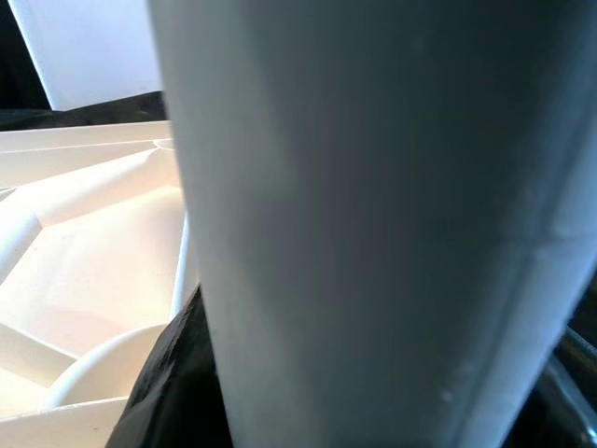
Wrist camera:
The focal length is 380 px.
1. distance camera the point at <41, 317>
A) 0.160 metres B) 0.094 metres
A)
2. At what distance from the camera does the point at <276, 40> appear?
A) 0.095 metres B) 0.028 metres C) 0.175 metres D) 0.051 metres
D)
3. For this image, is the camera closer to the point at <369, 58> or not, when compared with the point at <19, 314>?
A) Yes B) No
A)
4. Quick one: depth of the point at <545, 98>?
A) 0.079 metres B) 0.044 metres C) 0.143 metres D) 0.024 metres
B)
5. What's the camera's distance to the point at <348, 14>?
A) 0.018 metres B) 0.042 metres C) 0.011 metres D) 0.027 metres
B)
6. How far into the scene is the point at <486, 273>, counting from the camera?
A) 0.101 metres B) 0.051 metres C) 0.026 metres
B)
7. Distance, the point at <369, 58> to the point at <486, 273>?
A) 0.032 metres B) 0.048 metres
A)
